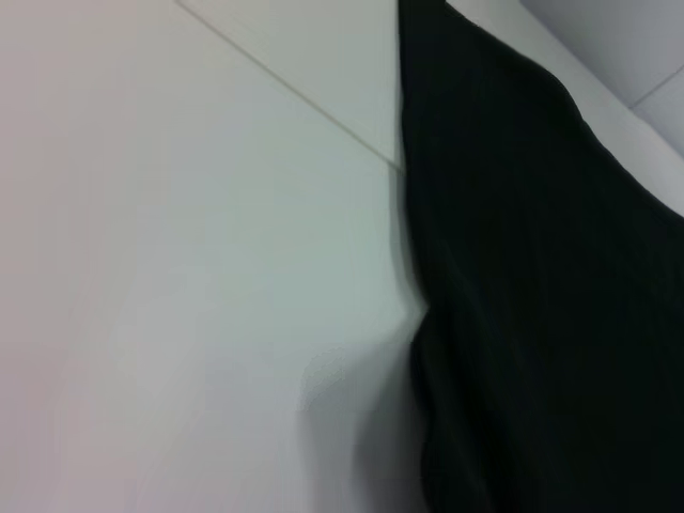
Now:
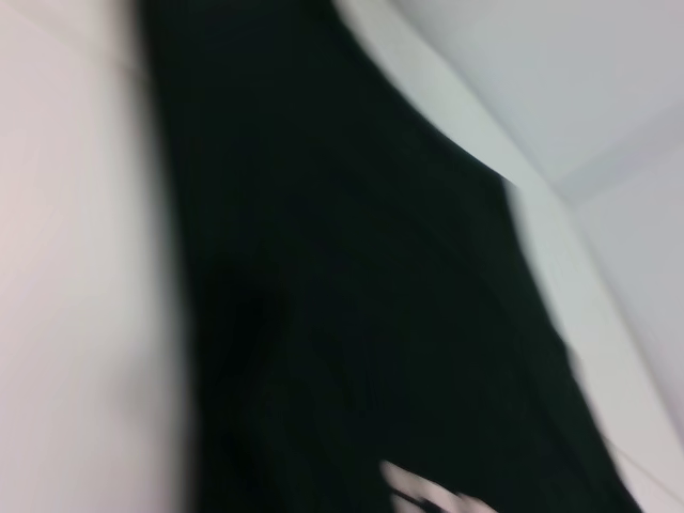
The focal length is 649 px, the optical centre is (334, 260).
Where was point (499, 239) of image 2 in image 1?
out of view
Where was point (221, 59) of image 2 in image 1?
[471, 162]
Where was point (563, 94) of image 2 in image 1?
out of view
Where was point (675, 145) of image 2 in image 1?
out of view
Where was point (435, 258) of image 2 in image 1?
[667, 324]
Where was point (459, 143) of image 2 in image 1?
[662, 201]
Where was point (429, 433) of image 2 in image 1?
out of view
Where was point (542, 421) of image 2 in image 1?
out of view
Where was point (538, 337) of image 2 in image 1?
out of view
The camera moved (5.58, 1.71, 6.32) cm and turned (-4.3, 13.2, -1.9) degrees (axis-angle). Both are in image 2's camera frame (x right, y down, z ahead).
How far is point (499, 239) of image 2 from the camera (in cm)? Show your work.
Match in image 1: out of view, so can't triangulate
Depth ≈ 64.2 cm
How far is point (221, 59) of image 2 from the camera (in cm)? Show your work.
Match in image 1: (471, 162)
Lens distortion: small
Without the rotation = (471, 162) rotated by (4.3, -13.2, 1.9) degrees = (324, 116)
Shift in x = 324 - 221 = 103 px
Pixels from centre = 324 - 334 = -10 px
Depth = (focal length · move right - pixels from centre · move ahead) / shift = (649 · 5.58 - (-10) · 6.32) / 103 = (3621.42 - (-63.2)) / 103 = 3684.62 / 103 = 35.8 cm
